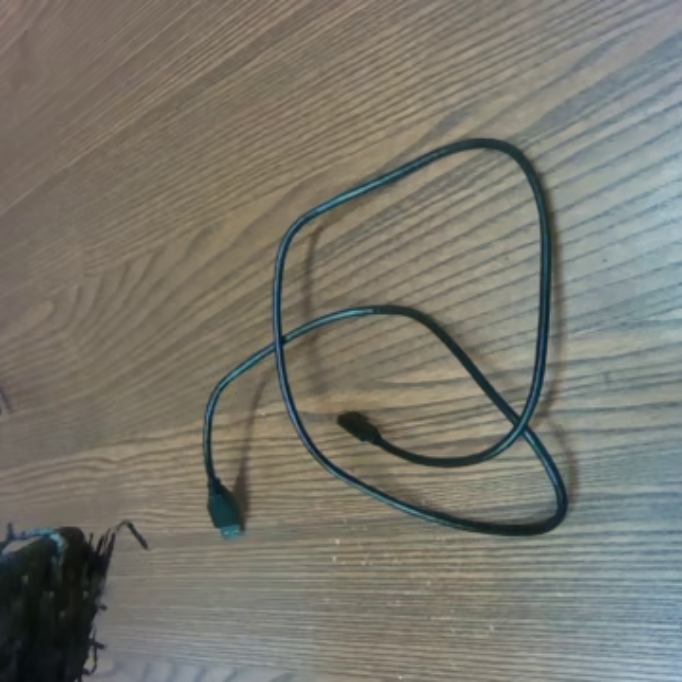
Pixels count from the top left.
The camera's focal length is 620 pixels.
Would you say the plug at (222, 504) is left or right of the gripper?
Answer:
left
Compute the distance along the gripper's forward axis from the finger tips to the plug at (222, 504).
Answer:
9.0in
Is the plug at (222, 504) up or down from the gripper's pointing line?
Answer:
down
